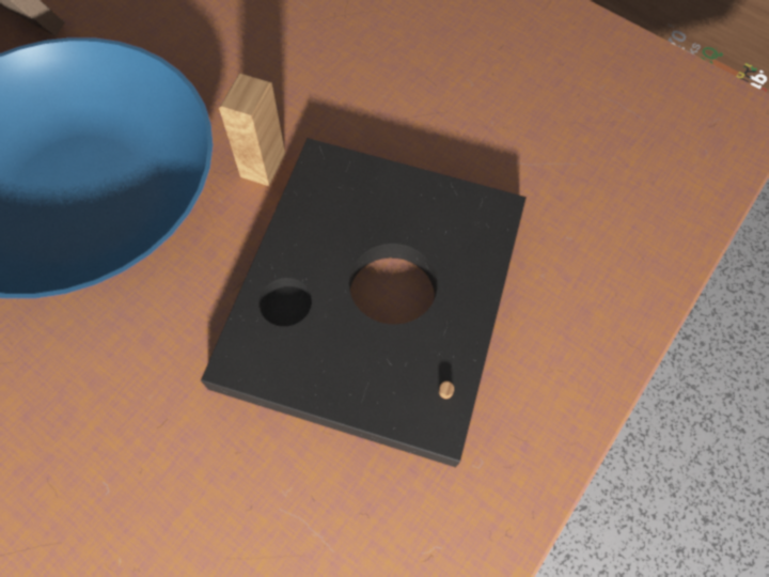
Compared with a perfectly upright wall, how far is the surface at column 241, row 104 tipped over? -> 90°.
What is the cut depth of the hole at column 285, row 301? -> 0.5in.
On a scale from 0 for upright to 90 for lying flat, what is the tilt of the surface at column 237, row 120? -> 0°.
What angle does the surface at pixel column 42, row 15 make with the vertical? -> 1°.
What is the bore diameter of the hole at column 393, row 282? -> 2.0in.
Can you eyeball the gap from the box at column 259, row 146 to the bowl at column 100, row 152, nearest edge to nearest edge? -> 0.4in.
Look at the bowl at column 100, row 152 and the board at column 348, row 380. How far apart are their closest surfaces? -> 1.7in.
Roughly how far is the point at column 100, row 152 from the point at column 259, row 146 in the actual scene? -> 4.7in.
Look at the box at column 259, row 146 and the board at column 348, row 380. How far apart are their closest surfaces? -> 0.6in.
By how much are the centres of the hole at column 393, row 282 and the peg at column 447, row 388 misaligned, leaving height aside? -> 2.8in.
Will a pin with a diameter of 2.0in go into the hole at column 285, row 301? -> No.
